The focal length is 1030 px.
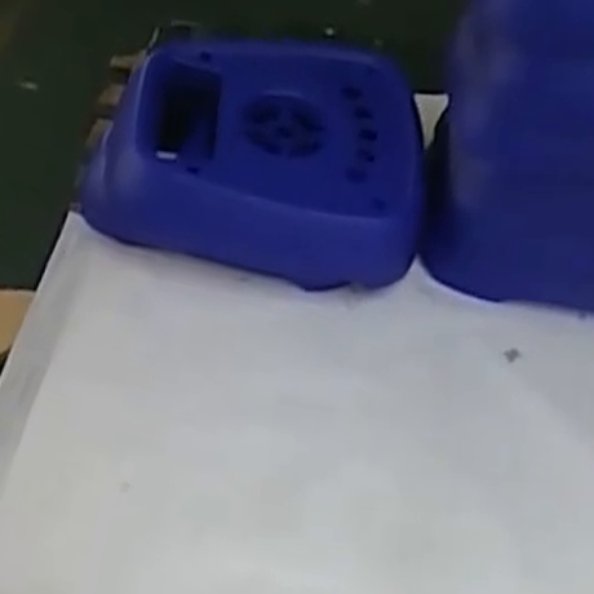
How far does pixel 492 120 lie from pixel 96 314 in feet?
0.735

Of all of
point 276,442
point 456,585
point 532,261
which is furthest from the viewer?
point 532,261

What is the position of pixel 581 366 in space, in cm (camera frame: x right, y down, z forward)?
(14.5, 3.5, 53.2)

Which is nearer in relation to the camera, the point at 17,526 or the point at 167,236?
the point at 17,526

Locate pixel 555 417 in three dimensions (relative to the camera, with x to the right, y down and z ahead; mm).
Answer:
(126, 59, 507)

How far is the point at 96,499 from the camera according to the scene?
452mm

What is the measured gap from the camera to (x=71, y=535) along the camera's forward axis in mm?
437

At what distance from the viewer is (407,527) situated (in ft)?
1.501

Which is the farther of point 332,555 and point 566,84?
point 566,84

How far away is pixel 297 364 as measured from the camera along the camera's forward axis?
0.521m

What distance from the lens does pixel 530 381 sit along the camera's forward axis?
0.525 metres

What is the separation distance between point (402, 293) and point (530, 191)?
0.087 m

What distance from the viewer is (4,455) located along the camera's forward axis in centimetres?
47.3

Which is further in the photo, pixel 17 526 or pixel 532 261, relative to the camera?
pixel 532 261

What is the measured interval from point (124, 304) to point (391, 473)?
166mm

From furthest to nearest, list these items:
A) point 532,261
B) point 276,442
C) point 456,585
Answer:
point 532,261, point 276,442, point 456,585

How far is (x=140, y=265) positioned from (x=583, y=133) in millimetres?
242

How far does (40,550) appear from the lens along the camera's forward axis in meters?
0.431

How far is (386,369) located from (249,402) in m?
0.076

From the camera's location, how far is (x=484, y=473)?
18.89 inches

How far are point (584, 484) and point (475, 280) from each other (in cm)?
16.0

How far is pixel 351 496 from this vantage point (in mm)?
468

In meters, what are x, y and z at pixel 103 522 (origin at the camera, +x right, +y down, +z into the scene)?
(-0.084, 0.098, 0.443)
